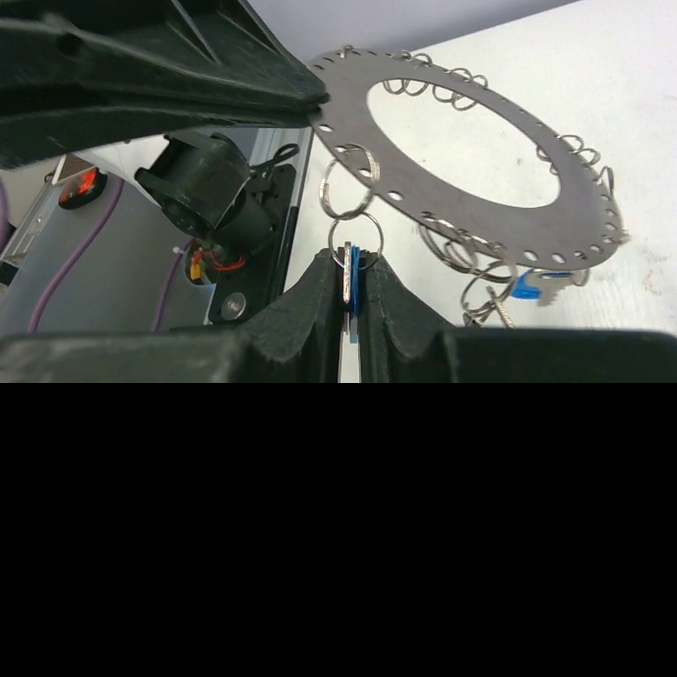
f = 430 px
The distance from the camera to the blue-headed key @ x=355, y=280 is 4.6 inches.
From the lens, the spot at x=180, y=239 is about 21.9 inches away.
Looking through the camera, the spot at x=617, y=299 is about 11.7 inches away.
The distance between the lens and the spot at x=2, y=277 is 26.8 inches.
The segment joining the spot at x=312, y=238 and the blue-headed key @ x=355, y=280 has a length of 13.7 inches.
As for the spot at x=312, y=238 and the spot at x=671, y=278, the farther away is the spot at x=312, y=238.
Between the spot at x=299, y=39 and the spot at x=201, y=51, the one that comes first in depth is the spot at x=201, y=51.
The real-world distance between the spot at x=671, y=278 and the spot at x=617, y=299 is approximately 1.6 inches.
